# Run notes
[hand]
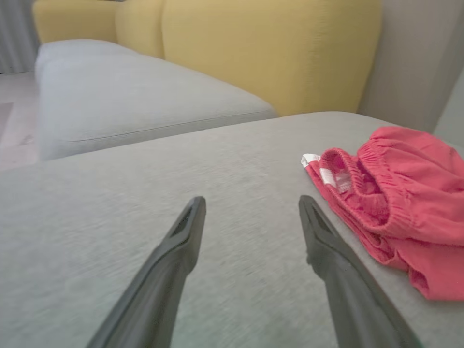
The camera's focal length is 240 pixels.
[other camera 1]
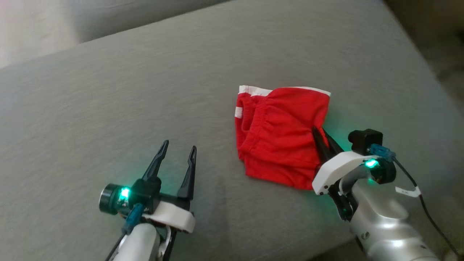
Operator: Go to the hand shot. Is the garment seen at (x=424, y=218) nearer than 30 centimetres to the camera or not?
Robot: Yep.
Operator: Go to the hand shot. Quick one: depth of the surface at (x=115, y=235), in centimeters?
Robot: About 17.0 centimetres.
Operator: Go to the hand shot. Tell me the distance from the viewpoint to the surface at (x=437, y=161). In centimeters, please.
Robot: Depth: 20.7 centimetres.
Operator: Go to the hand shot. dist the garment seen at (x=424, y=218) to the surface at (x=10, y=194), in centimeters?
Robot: My estimate is 33.6 centimetres.
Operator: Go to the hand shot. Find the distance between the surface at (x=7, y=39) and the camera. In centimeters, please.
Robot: Approximately 253.2 centimetres.
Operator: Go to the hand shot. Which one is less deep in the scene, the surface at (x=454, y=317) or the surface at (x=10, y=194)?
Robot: It's the surface at (x=454, y=317).
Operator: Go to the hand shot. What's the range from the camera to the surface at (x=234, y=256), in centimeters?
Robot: Estimated at 15.6 centimetres.
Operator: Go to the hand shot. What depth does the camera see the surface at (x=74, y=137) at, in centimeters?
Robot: It's roughly 44.7 centimetres from the lens.
